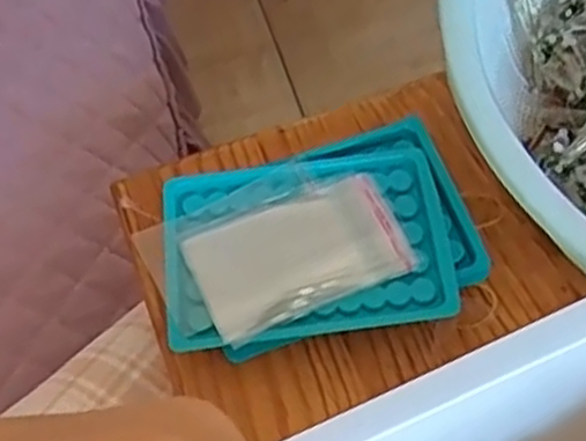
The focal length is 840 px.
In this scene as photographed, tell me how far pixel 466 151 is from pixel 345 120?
0.070 meters

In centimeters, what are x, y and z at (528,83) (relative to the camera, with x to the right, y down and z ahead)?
(12.6, -7.3, 45.1)

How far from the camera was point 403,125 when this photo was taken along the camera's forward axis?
0.437m

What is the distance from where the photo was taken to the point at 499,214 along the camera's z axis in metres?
0.430

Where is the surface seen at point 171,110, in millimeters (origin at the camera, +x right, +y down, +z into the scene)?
(-95, -86, 662)

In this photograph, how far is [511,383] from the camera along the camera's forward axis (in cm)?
27.7

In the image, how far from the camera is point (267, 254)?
0.401m

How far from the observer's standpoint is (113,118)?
2.002ft

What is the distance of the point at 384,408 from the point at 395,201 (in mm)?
157

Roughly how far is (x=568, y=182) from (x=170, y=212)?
0.199 metres

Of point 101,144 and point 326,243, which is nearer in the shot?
point 326,243

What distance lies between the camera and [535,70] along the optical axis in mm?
444

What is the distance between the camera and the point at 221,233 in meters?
0.410

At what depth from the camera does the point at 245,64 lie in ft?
3.828

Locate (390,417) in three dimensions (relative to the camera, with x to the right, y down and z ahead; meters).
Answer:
(0.032, 0.065, 0.273)

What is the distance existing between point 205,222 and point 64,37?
0.928 feet

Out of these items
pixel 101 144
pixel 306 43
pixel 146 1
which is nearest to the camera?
pixel 101 144

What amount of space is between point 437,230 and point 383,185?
3.6cm

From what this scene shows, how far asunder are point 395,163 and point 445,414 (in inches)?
6.90

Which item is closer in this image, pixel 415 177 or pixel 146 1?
pixel 415 177

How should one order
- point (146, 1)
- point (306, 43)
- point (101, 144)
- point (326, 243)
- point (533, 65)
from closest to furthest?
point (326, 243) < point (533, 65) < point (101, 144) < point (146, 1) < point (306, 43)

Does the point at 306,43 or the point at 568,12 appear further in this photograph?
the point at 306,43

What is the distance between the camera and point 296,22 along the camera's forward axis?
1284mm
